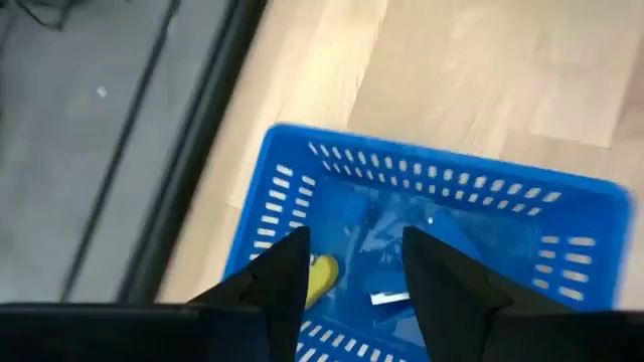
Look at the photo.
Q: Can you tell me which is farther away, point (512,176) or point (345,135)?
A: Point (345,135)
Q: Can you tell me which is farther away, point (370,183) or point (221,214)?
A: Point (221,214)
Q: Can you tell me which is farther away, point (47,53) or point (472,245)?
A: Point (47,53)
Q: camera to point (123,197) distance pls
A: Approximately 140.9 centimeters
